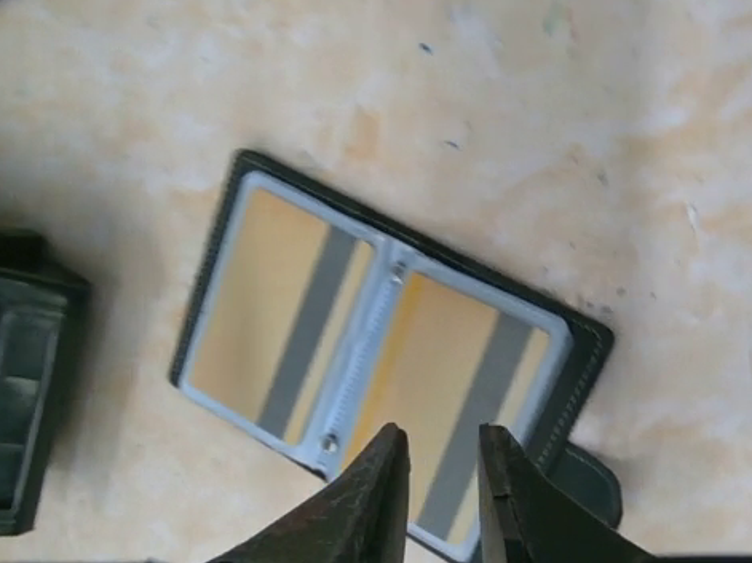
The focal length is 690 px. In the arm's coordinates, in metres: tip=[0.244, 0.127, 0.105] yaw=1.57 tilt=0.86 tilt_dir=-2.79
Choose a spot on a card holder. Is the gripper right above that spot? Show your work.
Card holder: at (352, 335)
Spot straight below the gripper: (544, 385)
Offset right in the image ≈ -0.072 m
Offset up in the image ≈ 0.014 m
Image right, in the arm's axes = (cos(yaw), sin(yaw)) = (cos(1.57), sin(1.57)) = (0.001, 1.000)
Image up, in the arm's axes = (-sin(yaw), cos(yaw)) = (-1.000, 0.001)
Move = offset right × image right + offset up × image up = -0.072 × (0.001, 1.000) + 0.014 × (-1.000, 0.001) = (-0.014, -0.072) m
Goal = tip + move = (0.244, 0.127) + (-0.014, -0.072) = (0.230, 0.055) m
Length of the move = √((-0.014)² + (-0.072)²) = 0.073 m
Lined up (within 0.02 m)? 0.073 ≥ 0.02, so no
